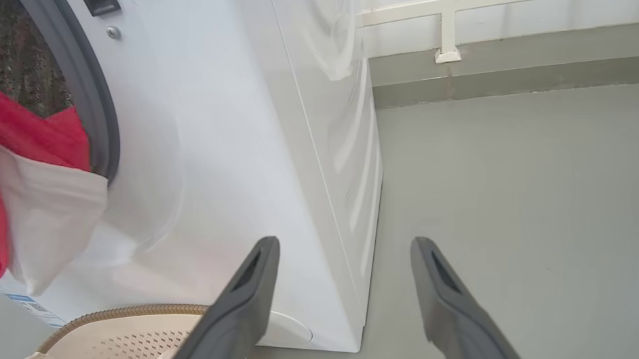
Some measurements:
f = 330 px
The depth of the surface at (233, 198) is 30.2 centimeters.
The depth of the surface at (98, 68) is 27.7 centimeters.
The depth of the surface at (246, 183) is 28.8 centimeters.
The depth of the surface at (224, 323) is 7.4 centimeters.
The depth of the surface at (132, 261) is 40.6 centimeters.
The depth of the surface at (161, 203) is 34.9 centimeters.
